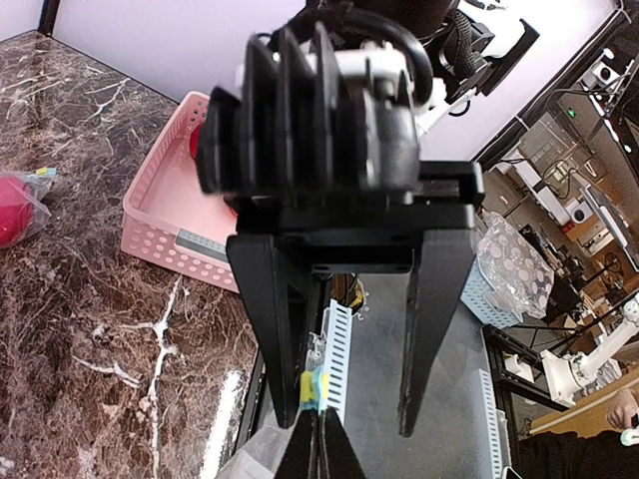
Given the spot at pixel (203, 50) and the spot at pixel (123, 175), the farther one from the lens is the spot at pixel (203, 50).
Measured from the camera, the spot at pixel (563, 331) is 289.0 centimeters away.
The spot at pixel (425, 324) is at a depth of 11.1 centimeters.
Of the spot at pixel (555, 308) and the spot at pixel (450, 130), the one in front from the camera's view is the spot at pixel (450, 130).
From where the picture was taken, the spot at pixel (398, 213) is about 11.3 centimeters away.
